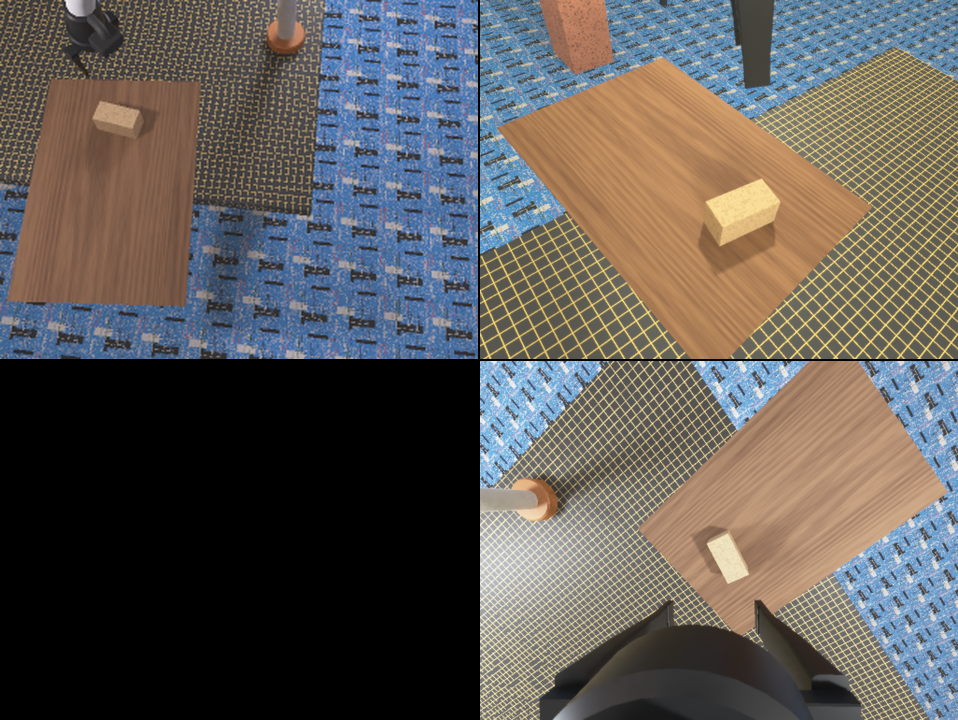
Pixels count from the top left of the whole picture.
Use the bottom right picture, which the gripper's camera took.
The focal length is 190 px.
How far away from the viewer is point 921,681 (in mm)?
1353

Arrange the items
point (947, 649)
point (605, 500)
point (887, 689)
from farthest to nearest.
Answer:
point (947, 649) > point (887, 689) > point (605, 500)

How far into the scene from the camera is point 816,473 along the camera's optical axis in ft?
1.192

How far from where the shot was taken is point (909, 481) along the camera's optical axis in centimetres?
35.3

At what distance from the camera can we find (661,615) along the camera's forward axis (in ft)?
0.413

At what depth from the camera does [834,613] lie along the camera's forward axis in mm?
420

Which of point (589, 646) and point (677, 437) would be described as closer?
point (677, 437)

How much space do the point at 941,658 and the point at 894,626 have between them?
1.363ft

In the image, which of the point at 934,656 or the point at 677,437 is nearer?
the point at 677,437

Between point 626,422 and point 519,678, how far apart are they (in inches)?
29.72

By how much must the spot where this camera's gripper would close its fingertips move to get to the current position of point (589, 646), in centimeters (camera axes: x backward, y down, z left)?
(-34.2, 22.0, 33.6)

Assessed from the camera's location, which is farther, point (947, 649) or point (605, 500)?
point (947, 649)

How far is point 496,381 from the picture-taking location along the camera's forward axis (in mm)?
1158

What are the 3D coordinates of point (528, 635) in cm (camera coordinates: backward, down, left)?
(-50.1, 25.3, 51.0)

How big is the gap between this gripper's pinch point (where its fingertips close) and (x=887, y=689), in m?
0.588

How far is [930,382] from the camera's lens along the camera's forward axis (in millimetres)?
990

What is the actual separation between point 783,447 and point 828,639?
433 millimetres

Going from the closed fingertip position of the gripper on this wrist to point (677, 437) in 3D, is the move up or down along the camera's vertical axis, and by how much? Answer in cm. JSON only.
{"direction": "up", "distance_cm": 26.2}

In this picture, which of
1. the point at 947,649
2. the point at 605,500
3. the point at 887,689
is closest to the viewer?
the point at 605,500

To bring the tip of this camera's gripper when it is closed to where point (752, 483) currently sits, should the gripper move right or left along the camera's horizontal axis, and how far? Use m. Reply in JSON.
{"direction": "right", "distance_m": 0.071}

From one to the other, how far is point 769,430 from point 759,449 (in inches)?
1.51

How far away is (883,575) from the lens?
1.218 meters

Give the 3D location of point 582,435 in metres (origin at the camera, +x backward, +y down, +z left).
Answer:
(-0.383, -0.215, 0.278)

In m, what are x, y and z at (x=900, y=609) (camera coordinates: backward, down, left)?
(-1.255, 0.459, -1.216)

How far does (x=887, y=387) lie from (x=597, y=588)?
1623mm

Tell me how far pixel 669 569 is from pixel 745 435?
1.043 feet

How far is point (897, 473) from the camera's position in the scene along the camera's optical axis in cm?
35.2
